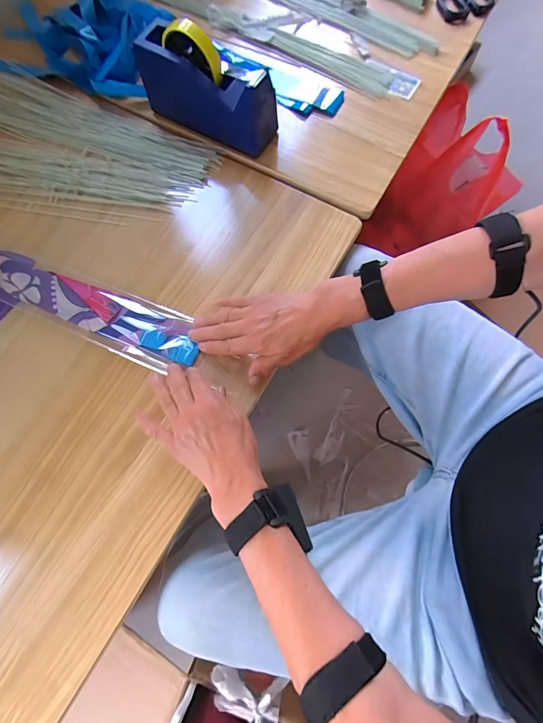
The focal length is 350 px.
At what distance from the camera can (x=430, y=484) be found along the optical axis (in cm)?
41.5

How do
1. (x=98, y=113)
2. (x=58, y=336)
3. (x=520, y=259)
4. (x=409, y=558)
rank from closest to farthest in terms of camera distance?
(x=520, y=259)
(x=409, y=558)
(x=58, y=336)
(x=98, y=113)

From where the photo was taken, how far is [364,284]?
35.0 cm

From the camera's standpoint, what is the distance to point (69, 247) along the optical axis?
1.669ft

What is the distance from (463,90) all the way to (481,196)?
0.636 feet

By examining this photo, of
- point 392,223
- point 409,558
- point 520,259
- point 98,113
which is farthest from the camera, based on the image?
point 392,223

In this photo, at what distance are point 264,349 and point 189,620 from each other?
308 mm

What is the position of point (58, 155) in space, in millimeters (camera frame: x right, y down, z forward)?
(-334, -323, 541)

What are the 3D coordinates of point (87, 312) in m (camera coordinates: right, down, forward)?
(-0.244, -0.065, 0.459)

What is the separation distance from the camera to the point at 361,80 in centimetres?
56.4

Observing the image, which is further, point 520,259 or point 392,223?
point 392,223

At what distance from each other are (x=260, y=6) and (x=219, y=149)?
326 millimetres

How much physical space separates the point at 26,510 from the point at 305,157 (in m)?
0.614

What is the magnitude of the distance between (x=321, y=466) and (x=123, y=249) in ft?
2.225

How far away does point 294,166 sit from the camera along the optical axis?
529 mm

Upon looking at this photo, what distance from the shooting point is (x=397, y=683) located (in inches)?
9.39

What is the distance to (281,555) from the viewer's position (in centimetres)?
28.3

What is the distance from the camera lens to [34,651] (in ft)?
1.228

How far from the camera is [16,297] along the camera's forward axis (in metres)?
0.470

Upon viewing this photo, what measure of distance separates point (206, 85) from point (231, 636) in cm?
67.8

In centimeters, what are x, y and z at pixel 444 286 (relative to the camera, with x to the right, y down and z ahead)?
(16.3, -7.0, 32.5)

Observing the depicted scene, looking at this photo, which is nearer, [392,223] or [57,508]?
[57,508]
